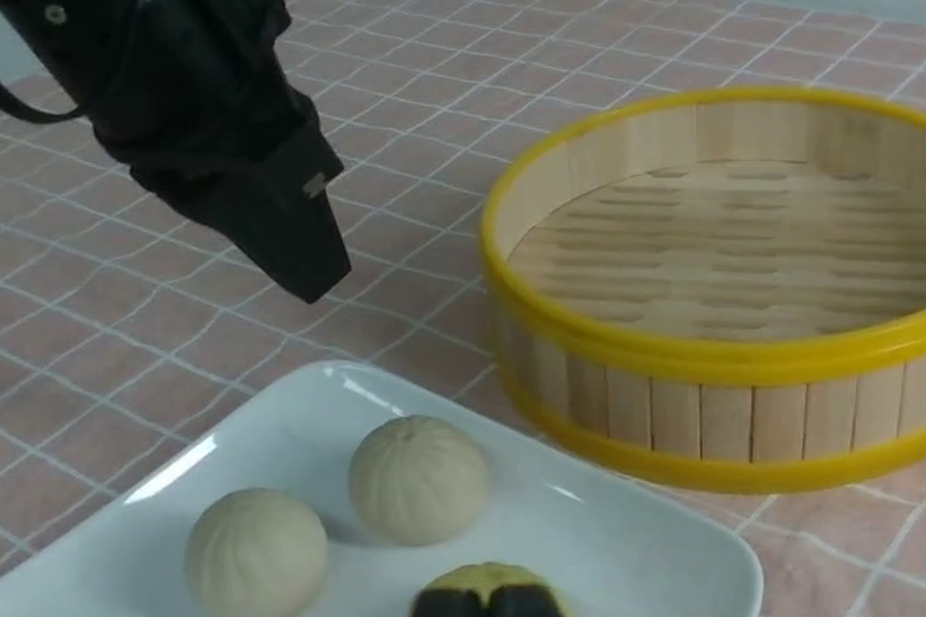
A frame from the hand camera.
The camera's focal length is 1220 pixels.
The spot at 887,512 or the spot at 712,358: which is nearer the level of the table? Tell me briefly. The spot at 887,512 is lower.
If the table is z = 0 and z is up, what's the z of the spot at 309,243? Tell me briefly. It's 13.7 centimetres up.
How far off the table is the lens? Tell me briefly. The camera is at 33.7 centimetres.
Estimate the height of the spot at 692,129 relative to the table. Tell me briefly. It's 5.3 centimetres up.
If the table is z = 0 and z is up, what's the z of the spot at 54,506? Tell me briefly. Its height is 0.0 centimetres.
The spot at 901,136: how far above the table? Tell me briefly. Its height is 5.6 centimetres.
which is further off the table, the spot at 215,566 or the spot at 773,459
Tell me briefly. It's the spot at 215,566.
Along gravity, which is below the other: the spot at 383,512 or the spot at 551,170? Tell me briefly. The spot at 383,512 is lower.
